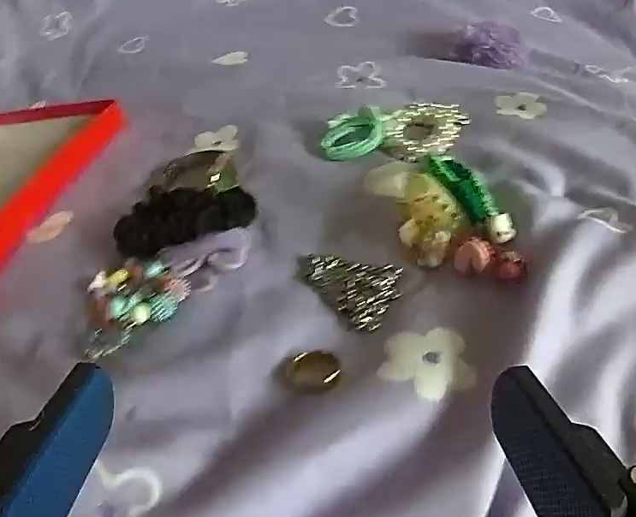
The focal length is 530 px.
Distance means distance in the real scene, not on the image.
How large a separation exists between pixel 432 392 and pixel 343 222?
13.6 cm

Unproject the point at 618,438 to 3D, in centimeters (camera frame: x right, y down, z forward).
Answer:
(12.3, 7.5, 18.1)

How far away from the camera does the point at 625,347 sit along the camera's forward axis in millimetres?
211

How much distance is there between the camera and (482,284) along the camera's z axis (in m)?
0.254

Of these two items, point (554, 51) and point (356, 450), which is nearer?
point (356, 450)

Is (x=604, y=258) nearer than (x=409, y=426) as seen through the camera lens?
No

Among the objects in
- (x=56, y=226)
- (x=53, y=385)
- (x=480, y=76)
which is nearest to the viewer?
(x=53, y=385)

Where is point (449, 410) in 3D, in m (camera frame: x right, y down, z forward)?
(0.052, 0.060, 0.198)

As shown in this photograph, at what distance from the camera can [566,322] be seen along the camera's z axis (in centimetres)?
21.7

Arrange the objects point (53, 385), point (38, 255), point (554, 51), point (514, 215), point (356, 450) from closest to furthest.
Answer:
point (356, 450) → point (53, 385) → point (514, 215) → point (38, 255) → point (554, 51)

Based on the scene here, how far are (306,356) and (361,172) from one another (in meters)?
0.159

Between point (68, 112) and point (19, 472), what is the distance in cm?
48.1

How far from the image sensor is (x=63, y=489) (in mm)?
82

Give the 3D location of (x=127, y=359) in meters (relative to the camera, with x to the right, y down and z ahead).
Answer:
(-0.089, 0.048, 0.234)

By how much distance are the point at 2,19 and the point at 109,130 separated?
34.6 centimetres

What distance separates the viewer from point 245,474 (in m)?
0.180

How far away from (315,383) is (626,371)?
0.454 feet

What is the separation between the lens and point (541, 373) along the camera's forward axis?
0.659 ft

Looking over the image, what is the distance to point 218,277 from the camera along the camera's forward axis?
0.283 metres

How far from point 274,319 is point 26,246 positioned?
20.3cm

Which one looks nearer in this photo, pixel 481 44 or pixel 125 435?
pixel 125 435

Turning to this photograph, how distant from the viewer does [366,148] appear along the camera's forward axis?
1.162 feet

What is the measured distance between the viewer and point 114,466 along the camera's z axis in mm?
178
